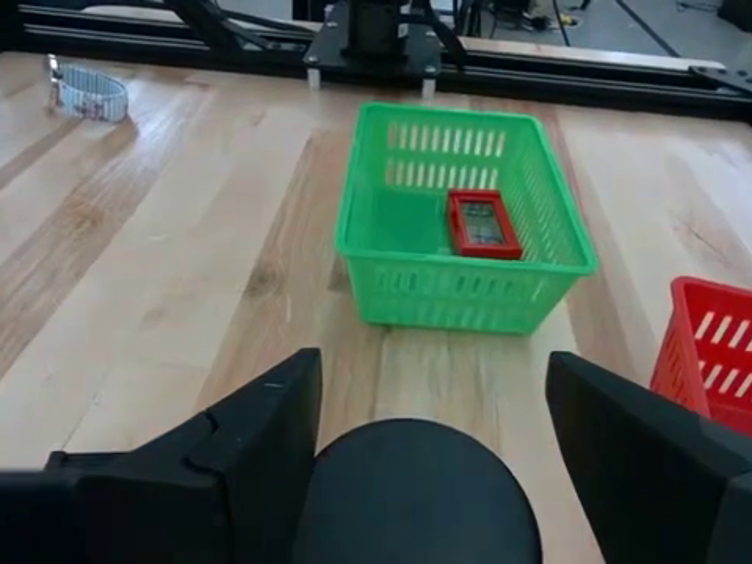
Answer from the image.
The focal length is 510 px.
Question: how far from the cap at pixel (419, 489) are the gripper tips right now
Answer: 2.5 cm away.

